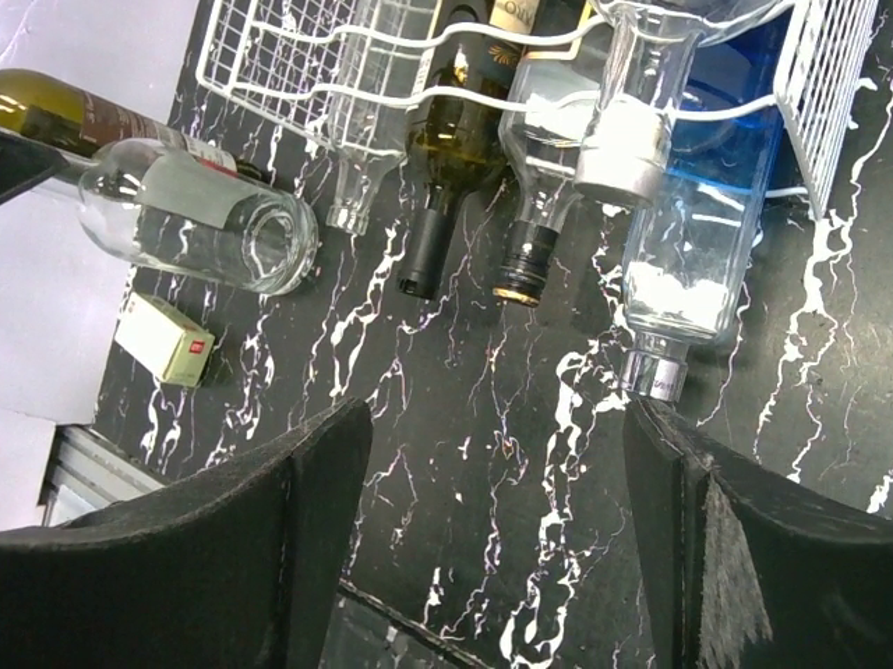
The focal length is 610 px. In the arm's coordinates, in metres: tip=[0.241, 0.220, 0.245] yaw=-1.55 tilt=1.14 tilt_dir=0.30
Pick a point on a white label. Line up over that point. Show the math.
White label: at (186, 188)
Spot straight below the gripper: (720, 437)
Offset right in the image ≈ -0.333 m
Offset up in the image ≈ 0.180 m
Image right, in the arm's axes = (cos(yaw), sin(yaw)) = (cos(-1.55), sin(-1.55)) = (0.021, -1.000)
Image up, in the arm's axes = (-sin(yaw), cos(yaw)) = (1.000, 0.021)
Move = offset right × image right + offset up × image up = -0.333 × (0.021, -1.000) + 0.180 × (1.000, 0.021) = (0.173, 0.337) m
Goal = tip + move = (0.241, 0.220) + (0.173, 0.337) = (0.414, 0.557) m
Distance to move = √(0.173² + 0.337²) = 0.379 m
Lined up to begin with (within 0.02 m)? 0.379 ≥ 0.02, so no
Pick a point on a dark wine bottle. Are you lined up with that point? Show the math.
Dark wine bottle: at (452, 142)
Spot straight below the gripper: (720, 437)
Offset right in the image ≈ -0.140 m
Offset up in the image ≈ 0.188 m
Image right, in the arm's axes = (cos(yaw), sin(yaw)) = (cos(-1.55), sin(-1.55)) = (0.021, -1.000)
Image up, in the arm's axes = (-sin(yaw), cos(yaw)) = (1.000, 0.021)
Move = offset right × image right + offset up × image up = -0.140 × (0.021, -1.000) + 0.188 × (1.000, 0.021) = (0.185, 0.144) m
Goal = tip + move = (0.241, 0.220) + (0.185, 0.144) = (0.426, 0.364) m
Distance to move = √(0.185² + 0.144²) = 0.234 m
Lined up (within 0.02 m)? 0.234 ≥ 0.02, so no
